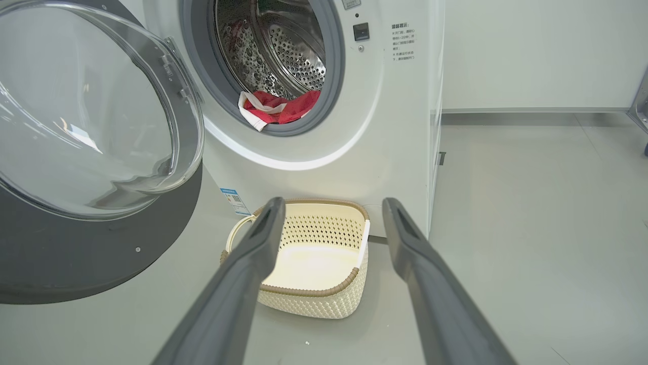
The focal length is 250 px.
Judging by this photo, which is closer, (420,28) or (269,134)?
(420,28)

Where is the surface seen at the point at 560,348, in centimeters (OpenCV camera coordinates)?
(31.8, 22.3, 31.3)

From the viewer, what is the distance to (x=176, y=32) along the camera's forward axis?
41.4 centimetres

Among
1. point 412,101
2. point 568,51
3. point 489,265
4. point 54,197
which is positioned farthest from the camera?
point 568,51

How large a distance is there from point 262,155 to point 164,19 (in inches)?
10.90

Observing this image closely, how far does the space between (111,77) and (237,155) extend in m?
0.256

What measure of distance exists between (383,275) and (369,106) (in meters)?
0.302

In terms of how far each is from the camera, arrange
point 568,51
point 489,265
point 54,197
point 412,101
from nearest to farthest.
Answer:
point 54,197 → point 412,101 → point 489,265 → point 568,51

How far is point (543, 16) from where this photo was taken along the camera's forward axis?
1.862ft

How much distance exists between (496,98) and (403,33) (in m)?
0.607

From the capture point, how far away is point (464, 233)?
0.490 m

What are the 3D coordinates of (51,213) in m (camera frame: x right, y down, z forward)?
(-0.243, 0.029, 0.214)

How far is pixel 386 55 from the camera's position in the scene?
0.956ft

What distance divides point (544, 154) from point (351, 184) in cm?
53.9

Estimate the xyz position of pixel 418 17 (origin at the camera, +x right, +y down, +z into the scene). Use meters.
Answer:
(0.101, -0.171, 0.258)

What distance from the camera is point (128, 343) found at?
46.5 centimetres

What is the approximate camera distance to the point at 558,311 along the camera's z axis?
34.7 cm

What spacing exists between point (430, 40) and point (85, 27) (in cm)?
37.4

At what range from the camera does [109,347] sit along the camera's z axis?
467 mm

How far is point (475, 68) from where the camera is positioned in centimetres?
68.2

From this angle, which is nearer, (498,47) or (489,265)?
(489,265)

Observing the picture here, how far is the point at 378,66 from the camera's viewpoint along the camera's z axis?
30.9 centimetres
